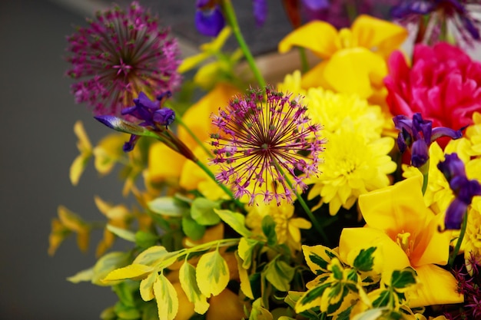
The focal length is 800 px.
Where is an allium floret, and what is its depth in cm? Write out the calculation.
Pixel: (265, 146)
Edge pixels: (251, 89), (279, 202)
Apparent size = sqrt((279 - 251)^2 + (202 - 89)^2) = 116 px
Actual size ≈ 8.2 cm
Distance = focal length * actual size / apparent size = 800 * 8.2 / 116 = 56.6 cm
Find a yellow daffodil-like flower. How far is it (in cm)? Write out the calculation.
Pixel: (405, 240)
Edge pixels: (369, 192), (454, 301)
Apparent size = sqrt((454 - 369)^2 + (301 - 192)^2) = 138 px
Actual size ≈ 9.6 cm
Distance = focal length * actual size / apparent size = 800 * 9.6 / 138 = 55.7 cm
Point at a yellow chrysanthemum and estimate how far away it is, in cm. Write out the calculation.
Pixel: (351, 169)
Edge pixels: (310, 199), (390, 137)
Apparent size = sqrt((390 - 310)^2 + (199 - 137)^2) = 101 px
Actual size ≈ 7.7 cm
Distance = focal length * actual size / apparent size = 800 * 7.7 / 101 = 61.0 cm
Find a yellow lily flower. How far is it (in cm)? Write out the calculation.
Pixel: (347, 54)
Edge pixels: (280, 51), (398, 47)
Apparent size = sqrt((398 - 280)^2 + (51 - 47)^2) = 118 px
Actual size ≈ 11.2 cm
Distance = focal length * actual size / apparent size = 800 * 11.2 / 118 = 75.9 cm
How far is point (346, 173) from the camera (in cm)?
60.4
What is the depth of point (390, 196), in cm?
55.4
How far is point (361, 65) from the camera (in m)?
0.712
